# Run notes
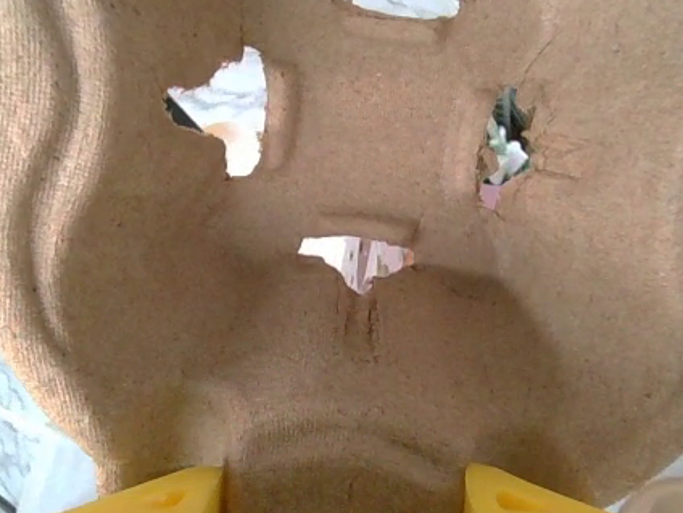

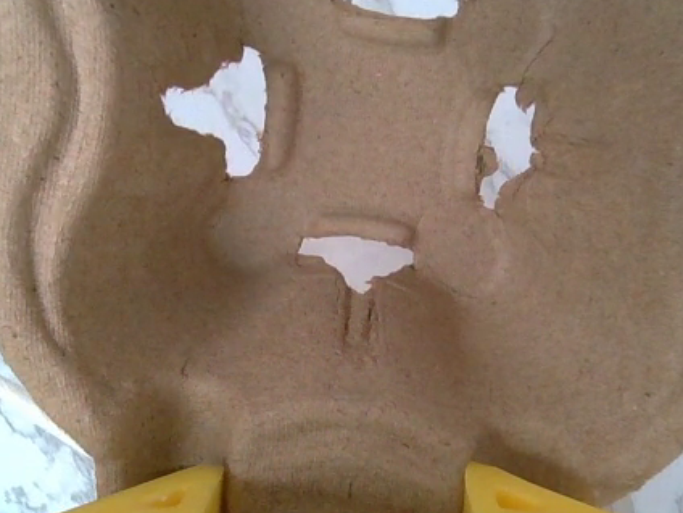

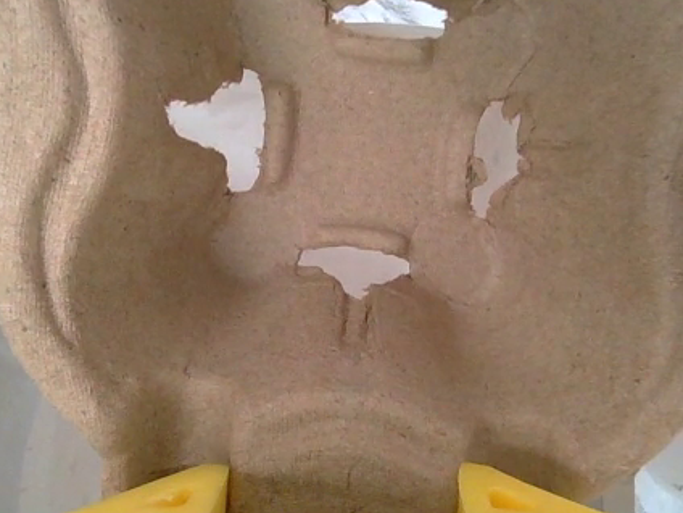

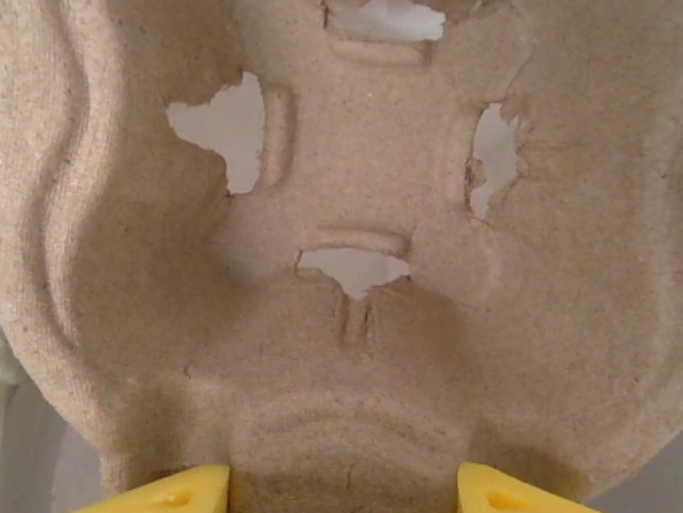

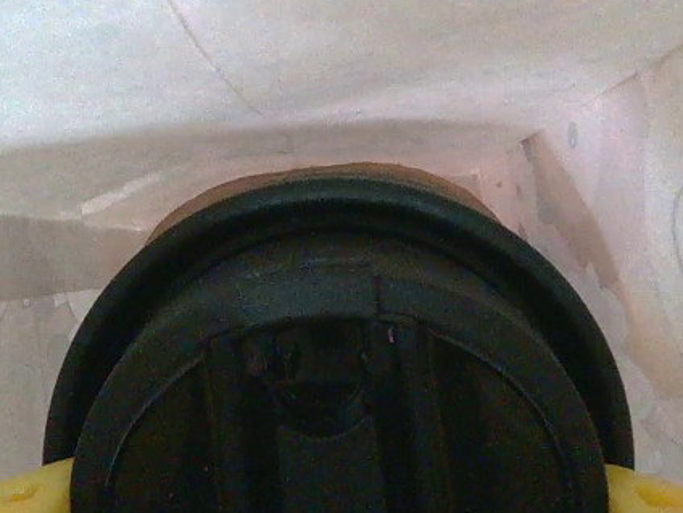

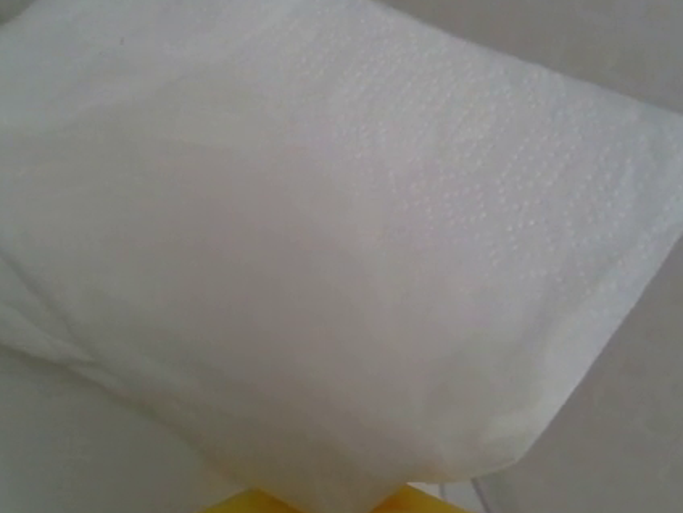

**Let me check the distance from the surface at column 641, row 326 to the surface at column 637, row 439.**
13.5 centimeters.

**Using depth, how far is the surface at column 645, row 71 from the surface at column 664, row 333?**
25.5 centimeters.

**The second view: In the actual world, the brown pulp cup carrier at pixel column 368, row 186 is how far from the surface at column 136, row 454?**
5.8 centimeters.

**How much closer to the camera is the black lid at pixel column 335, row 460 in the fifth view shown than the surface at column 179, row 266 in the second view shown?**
2.9 centimeters.

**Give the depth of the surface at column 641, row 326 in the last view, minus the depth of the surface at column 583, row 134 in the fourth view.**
54.8 centimeters.

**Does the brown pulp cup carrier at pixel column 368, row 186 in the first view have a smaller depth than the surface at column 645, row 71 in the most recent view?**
Yep.

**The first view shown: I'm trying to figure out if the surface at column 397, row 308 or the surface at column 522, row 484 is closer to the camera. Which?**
The surface at column 522, row 484.

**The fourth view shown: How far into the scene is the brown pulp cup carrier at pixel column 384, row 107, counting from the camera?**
11.0 centimeters.

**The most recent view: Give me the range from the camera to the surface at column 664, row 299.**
62.1 centimeters.

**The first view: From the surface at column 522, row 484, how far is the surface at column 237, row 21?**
8.1 centimeters.

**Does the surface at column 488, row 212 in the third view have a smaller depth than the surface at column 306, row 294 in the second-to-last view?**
Nope.

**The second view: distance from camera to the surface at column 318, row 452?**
8.8 centimeters.

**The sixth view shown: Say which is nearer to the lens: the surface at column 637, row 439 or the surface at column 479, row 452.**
The surface at column 479, row 452.

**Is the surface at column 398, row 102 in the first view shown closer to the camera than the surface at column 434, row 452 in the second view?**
Nope.

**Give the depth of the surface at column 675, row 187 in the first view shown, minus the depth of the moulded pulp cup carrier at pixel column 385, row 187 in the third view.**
-3.2 centimeters.

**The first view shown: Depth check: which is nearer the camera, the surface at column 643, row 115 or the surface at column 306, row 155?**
The surface at column 643, row 115.

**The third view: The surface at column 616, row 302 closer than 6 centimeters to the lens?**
Nope.

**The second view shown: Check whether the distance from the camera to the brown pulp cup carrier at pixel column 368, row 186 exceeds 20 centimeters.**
Nope.

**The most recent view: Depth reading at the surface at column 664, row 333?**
63.2 centimeters.

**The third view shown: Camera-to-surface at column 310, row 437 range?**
8.9 centimeters.

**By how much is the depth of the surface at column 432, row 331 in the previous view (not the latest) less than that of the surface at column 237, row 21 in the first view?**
2.8 centimeters.

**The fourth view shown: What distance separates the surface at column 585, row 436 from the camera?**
9.1 centimeters.

